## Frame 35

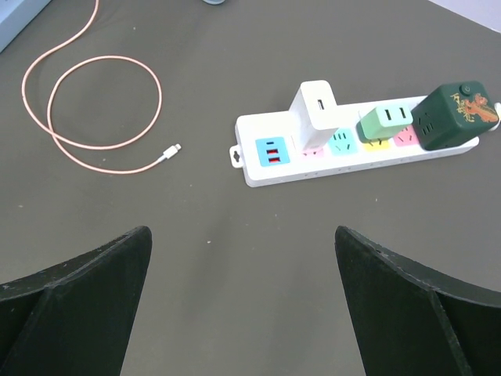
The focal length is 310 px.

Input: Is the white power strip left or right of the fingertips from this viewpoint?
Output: right
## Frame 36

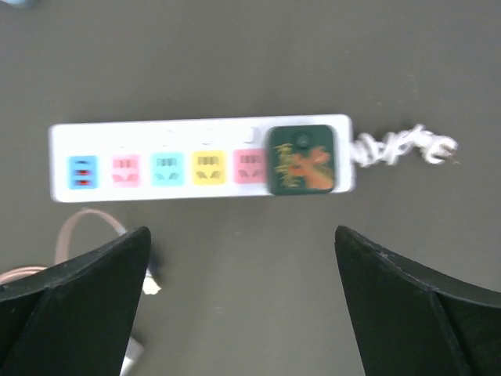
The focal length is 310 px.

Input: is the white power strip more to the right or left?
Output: left
